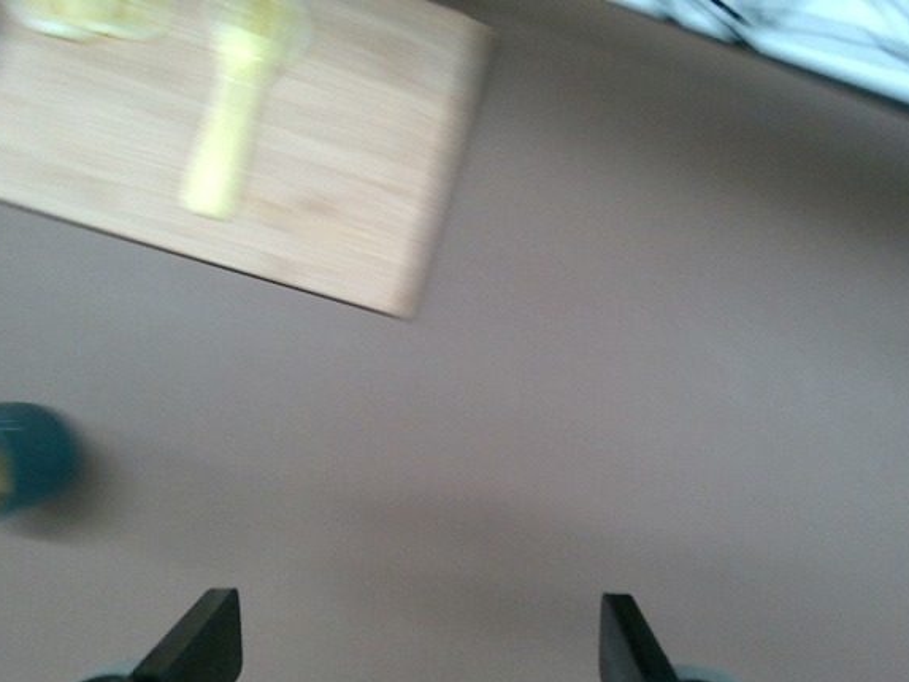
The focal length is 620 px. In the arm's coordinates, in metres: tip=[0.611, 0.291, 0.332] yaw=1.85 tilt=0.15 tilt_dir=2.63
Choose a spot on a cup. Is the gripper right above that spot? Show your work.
Cup: pixel (16, 451)
Spot straight below the gripper: (405, 454)
Gap right in the image ≈ -0.261 m
Gap up in the image ≈ 0.016 m
Image right, in the arm's axes = (cos(yaw), sin(yaw)) = (cos(1.85), sin(1.85)) = (-0.276, 0.961)
Image up, in the arm's axes = (-sin(yaw), cos(yaw)) = (-0.961, -0.276)
Move = gap right × image right + gap up × image up = -0.261 × (-0.276, 0.961) + 0.016 × (-0.961, -0.276) = (0.057, -0.255) m
New position = tip + move = (0.611, 0.291) + (0.057, -0.255) = (0.668, 0.036) m
Length of the move = √(0.057² + (-0.255)²) = 0.261 m
Lined up (within 0.02 m)? 0.261 ≥ 0.02, so no
